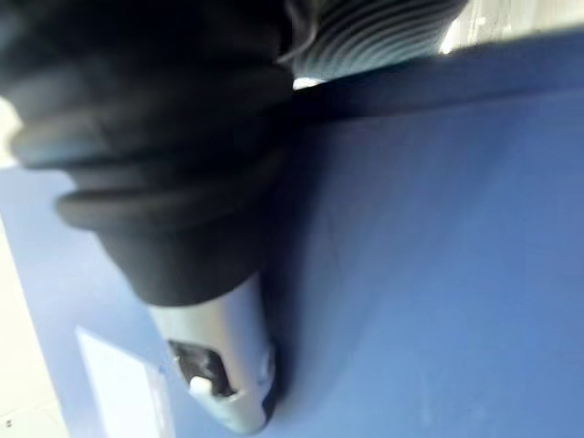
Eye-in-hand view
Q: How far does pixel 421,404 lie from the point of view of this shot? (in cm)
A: 9
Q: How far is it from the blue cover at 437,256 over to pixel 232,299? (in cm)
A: 5
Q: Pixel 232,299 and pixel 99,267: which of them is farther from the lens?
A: pixel 99,267
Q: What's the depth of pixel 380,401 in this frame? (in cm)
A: 10
